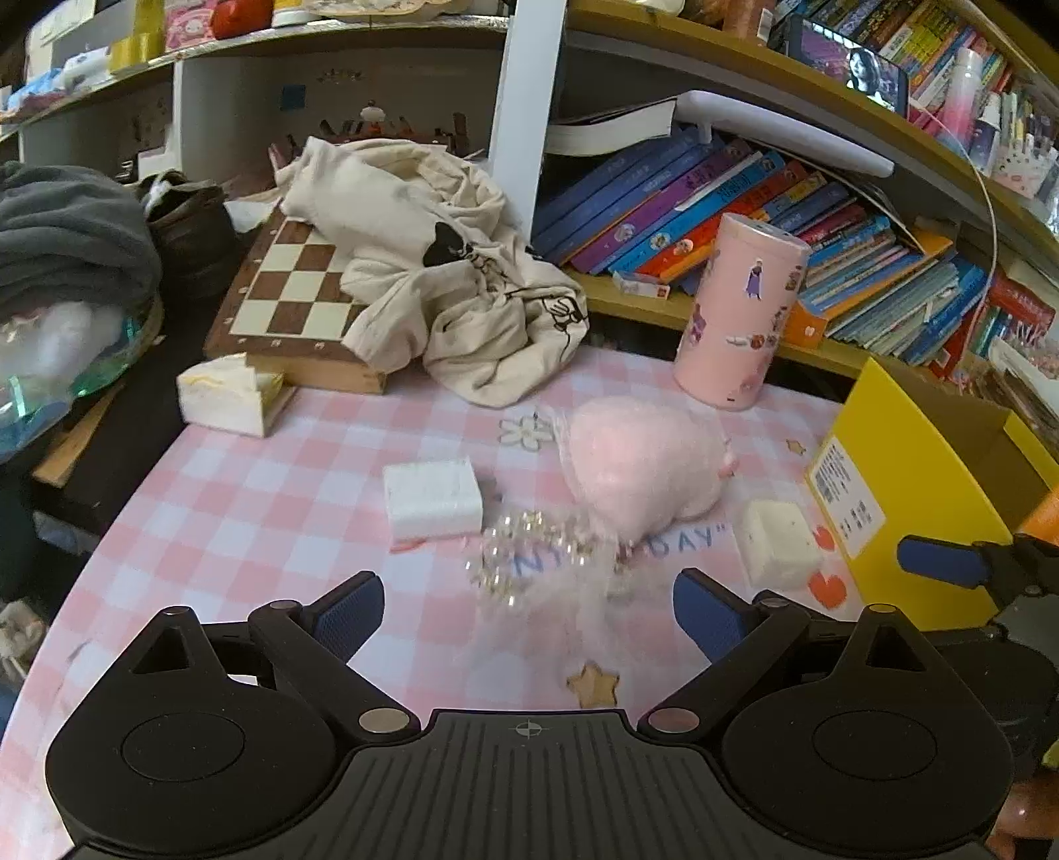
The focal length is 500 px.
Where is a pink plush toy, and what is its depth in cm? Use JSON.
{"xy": [645, 467], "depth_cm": 25.1}
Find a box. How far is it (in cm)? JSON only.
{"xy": [913, 455], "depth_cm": 24.5}
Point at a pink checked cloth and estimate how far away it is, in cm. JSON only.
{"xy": [237, 524], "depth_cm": 25.3}
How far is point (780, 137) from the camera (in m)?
0.338
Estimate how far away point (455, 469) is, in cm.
27.7
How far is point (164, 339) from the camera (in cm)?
31.6
